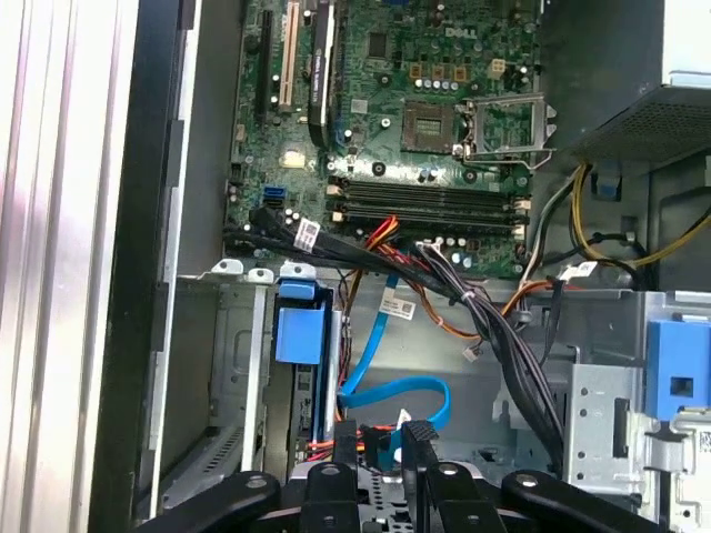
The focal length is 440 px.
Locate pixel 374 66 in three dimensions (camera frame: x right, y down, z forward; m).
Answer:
(0.018, -0.171, 0.365)

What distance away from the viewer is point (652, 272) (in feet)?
1.155

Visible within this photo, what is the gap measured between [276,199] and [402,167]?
106 millimetres

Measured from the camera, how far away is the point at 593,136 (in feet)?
0.960

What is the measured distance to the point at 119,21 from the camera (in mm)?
379

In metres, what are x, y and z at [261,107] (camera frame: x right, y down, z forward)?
(-0.074, -0.133, 0.356)

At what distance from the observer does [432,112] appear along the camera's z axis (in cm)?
36.2

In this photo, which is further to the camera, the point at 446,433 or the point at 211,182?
the point at 446,433

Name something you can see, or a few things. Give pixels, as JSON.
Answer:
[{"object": "flat blue disk wire", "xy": [389, 391]}]

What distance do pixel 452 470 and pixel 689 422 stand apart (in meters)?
0.164

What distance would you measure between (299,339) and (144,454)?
86mm

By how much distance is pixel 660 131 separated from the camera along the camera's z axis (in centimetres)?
27.7

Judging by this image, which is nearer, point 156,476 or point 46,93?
point 156,476

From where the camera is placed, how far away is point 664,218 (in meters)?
0.358

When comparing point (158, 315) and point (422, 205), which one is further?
point (422, 205)

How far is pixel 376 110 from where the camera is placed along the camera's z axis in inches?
14.25

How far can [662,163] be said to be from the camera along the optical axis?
0.336 meters

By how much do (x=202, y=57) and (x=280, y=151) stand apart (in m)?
0.110
